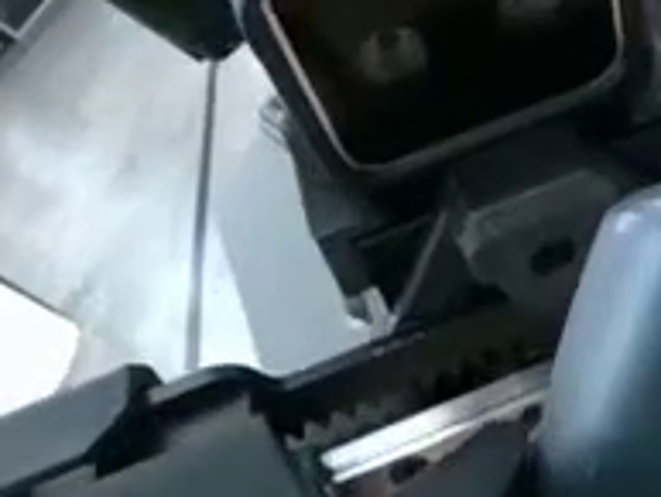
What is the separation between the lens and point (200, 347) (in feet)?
11.914

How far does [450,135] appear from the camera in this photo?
0.156 metres

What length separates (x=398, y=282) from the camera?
0.547ft

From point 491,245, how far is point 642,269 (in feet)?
0.230

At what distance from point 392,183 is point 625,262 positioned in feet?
0.249

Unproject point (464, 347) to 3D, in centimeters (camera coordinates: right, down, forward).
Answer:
(1.9, 1.4, 16.2)

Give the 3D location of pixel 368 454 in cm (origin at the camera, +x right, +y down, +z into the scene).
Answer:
(0.6, 2.9, 16.0)

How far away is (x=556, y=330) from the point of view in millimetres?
160

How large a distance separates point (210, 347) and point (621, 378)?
350.4 centimetres

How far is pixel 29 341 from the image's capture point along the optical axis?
454.5 centimetres

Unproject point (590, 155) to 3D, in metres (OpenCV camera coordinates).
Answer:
(0.037, -0.013, 0.157)

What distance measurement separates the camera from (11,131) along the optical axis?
5908mm

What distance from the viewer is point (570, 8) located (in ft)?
0.478

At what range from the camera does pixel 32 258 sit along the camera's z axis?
17.757 feet

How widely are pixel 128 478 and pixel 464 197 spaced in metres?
0.056

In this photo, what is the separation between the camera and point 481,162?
15.7 cm
